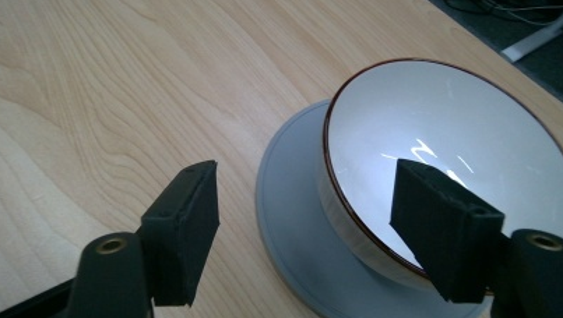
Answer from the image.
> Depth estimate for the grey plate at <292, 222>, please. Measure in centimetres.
17.7 cm
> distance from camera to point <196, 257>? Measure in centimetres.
7.7 cm
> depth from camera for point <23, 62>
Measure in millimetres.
209 mm
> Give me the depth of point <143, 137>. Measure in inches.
7.7 in
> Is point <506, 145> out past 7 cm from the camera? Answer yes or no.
yes
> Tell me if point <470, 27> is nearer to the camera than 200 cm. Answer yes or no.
yes
